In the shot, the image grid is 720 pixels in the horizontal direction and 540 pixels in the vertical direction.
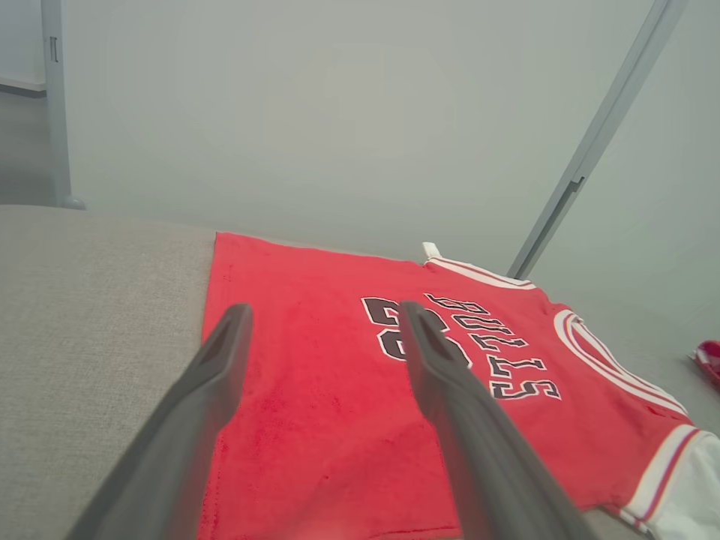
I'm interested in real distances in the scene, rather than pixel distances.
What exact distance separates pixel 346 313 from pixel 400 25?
51.5cm

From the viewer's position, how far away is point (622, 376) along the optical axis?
0.369 metres

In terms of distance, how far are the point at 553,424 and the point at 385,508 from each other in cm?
15.4

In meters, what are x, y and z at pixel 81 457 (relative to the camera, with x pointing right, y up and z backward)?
(-0.136, -0.092, -0.169)

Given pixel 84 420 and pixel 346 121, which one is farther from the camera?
pixel 346 121

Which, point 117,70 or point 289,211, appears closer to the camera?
point 117,70

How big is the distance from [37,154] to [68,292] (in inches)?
69.31

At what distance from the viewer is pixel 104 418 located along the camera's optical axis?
0.188m

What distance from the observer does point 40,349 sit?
8.26 inches

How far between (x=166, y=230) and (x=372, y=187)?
0.432m

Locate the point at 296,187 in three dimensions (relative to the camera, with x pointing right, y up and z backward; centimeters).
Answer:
(-12.3, 15.9, -70.6)

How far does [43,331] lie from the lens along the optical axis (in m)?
0.222

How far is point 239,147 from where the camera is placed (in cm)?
64.6

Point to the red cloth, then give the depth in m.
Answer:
[316, 391], 0.242 m

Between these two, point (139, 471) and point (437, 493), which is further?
point (437, 493)

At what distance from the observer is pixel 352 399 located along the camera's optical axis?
0.803ft

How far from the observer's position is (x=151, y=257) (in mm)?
331

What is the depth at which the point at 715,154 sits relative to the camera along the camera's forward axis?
0.830 metres
